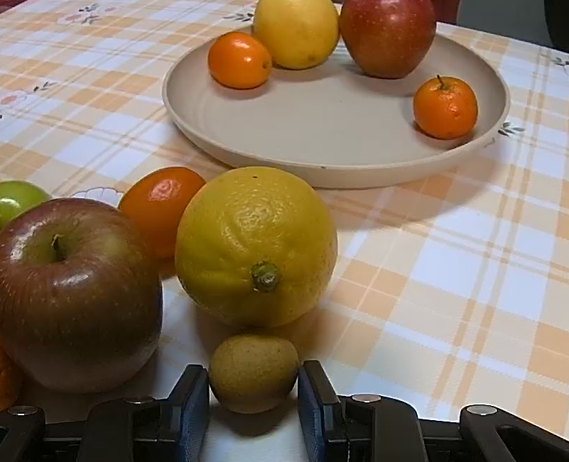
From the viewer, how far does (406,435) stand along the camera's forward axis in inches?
3.23

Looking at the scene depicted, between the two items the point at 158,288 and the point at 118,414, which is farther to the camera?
the point at 158,288

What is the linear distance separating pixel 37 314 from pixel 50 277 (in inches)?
0.45

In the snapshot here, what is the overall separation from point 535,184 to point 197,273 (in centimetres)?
19.2

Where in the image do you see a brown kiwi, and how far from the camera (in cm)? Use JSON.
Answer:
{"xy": [254, 371], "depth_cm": 13.6}

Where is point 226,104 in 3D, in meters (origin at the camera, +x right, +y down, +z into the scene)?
(-0.034, -0.076, 0.310)

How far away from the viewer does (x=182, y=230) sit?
148 mm

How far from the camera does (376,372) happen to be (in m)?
0.177

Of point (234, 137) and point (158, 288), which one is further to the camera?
point (234, 137)

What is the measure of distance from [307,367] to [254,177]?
55 mm

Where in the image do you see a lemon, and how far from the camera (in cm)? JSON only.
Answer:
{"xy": [295, 23], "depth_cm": 31.2}

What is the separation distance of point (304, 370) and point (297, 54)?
24.2cm

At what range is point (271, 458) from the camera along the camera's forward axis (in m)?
0.154

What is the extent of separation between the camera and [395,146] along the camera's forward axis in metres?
0.271

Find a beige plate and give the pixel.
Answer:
[327, 153]

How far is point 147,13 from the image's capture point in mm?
465

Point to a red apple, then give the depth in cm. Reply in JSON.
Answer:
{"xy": [388, 30], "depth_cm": 29.3}

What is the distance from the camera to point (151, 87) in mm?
342

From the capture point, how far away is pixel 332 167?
0.218 meters

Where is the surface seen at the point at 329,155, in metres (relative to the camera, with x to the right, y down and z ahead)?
(0.023, -0.039, 0.268)

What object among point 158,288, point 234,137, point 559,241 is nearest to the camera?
point 158,288
